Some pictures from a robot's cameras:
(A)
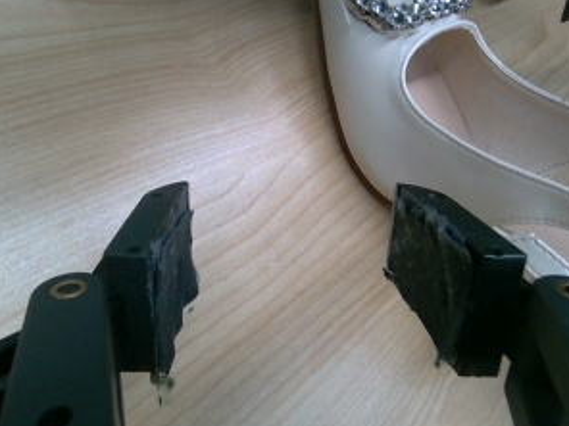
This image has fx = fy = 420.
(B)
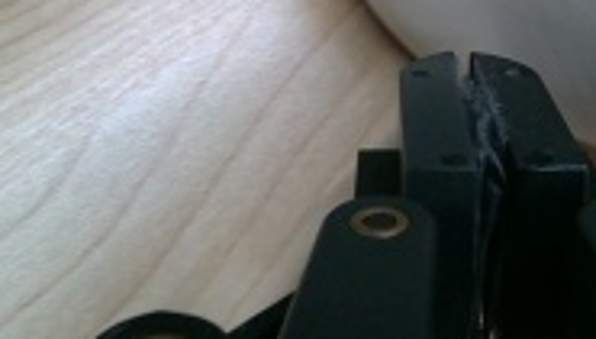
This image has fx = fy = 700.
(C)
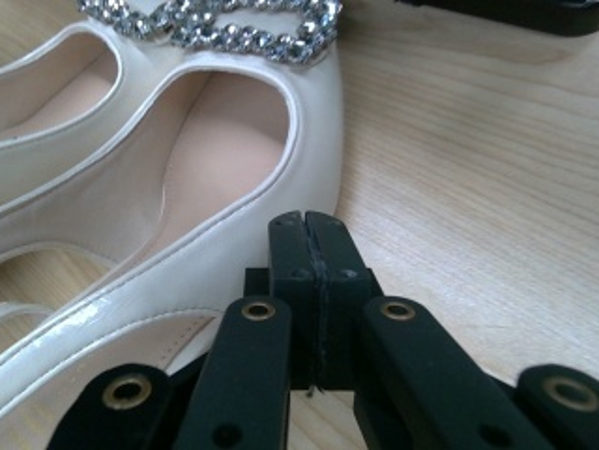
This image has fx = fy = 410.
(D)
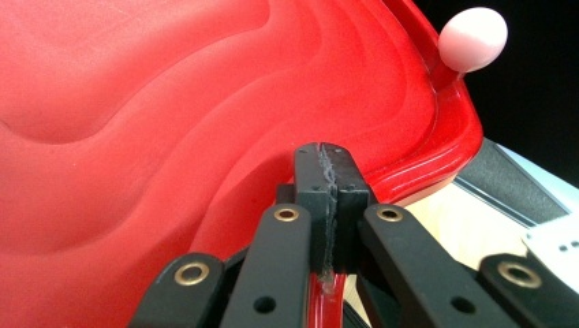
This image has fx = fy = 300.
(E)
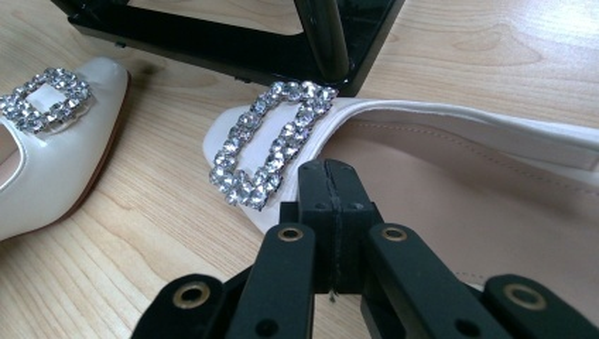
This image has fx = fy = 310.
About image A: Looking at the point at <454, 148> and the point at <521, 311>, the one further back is the point at <454, 148>.
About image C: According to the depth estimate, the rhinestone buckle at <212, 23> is 15.2 centimeters from the camera.
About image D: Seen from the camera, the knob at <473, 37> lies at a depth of 15.7 centimeters.
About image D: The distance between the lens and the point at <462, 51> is 16.1 centimeters.
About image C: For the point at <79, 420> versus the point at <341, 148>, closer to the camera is the point at <79, 420>.
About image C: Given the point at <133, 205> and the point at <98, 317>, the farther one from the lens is the point at <133, 205>.
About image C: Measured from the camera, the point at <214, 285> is 11.5 centimeters away.
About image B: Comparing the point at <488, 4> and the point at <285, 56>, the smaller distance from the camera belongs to the point at <488, 4>.
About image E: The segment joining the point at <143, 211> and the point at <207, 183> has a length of 4.3 centimeters.
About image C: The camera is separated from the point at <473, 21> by 16.7 centimeters.
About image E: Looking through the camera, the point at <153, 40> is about 21.6 centimeters away.
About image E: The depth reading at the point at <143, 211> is 17.8 centimeters.
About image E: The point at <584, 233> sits 9.0 centimeters from the camera.
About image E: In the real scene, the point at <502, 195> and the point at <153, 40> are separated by 22.8 centimeters, point to point.
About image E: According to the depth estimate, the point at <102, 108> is 18.4 centimeters from the camera.
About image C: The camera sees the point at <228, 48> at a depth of 14.8 centimeters.
